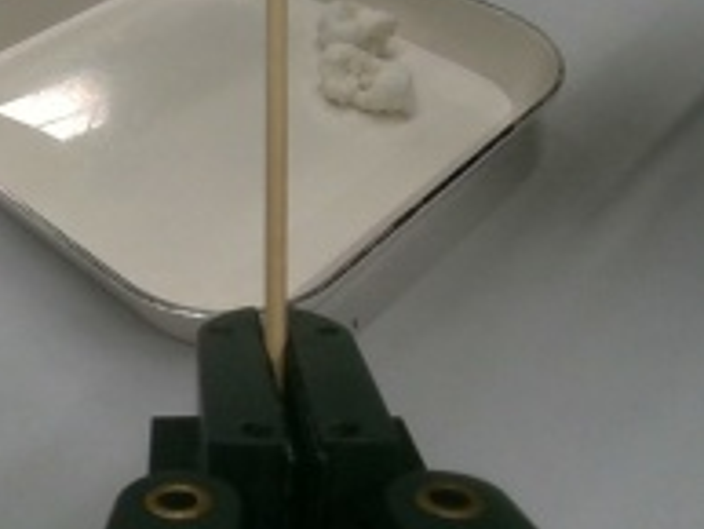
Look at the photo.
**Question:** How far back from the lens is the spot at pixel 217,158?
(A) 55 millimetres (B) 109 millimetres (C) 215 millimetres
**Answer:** (C) 215 millimetres

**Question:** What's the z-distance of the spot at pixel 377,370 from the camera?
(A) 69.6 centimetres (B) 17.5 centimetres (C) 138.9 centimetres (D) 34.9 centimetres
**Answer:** (B) 17.5 centimetres

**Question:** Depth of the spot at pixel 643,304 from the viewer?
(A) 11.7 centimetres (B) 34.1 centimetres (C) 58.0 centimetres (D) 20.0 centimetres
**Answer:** (D) 20.0 centimetres

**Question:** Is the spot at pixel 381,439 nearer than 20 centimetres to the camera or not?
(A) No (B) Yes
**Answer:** (B) Yes

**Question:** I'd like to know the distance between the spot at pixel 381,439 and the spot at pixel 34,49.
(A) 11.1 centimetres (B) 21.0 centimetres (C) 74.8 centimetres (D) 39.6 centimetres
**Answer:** (B) 21.0 centimetres

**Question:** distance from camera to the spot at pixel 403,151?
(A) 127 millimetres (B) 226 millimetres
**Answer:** (B) 226 millimetres

